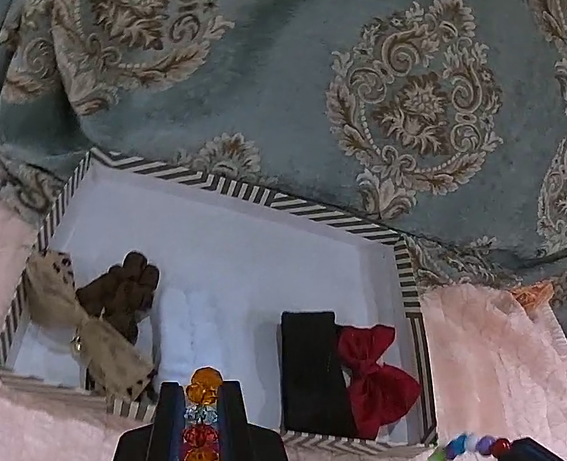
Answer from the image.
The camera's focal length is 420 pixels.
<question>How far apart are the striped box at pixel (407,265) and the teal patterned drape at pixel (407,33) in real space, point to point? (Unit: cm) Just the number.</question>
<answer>24.0</answer>
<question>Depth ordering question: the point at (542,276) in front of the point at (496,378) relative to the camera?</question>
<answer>no</answer>
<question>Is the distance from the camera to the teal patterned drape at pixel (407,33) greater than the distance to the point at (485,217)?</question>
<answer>no</answer>
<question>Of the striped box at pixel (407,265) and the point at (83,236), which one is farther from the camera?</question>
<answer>striped box at pixel (407,265)</answer>
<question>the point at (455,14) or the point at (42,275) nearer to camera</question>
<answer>point at (42,275)</answer>
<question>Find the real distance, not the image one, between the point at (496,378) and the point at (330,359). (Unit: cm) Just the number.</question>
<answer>24.6</answer>
